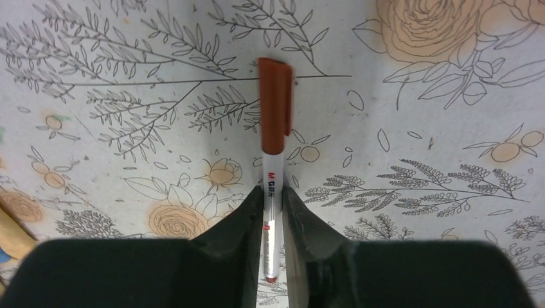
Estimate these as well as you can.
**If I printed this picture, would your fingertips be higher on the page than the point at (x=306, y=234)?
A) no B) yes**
B

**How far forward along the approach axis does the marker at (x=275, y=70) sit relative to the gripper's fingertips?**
0.7 inches

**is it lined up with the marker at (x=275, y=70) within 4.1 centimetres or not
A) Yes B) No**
B

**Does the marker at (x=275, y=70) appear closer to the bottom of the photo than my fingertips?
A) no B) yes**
A

